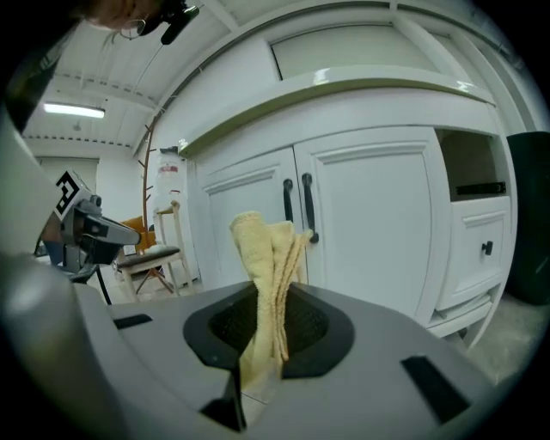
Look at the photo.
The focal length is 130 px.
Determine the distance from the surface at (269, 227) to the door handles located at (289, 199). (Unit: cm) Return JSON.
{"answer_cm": 13.4}

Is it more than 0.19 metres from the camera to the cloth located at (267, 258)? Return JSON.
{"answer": false}

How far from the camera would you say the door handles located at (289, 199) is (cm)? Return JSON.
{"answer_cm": 22.8}

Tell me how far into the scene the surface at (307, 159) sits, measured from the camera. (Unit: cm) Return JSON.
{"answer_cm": 22.5}

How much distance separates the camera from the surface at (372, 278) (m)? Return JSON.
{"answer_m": 0.194}

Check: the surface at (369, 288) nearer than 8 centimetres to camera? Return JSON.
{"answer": false}

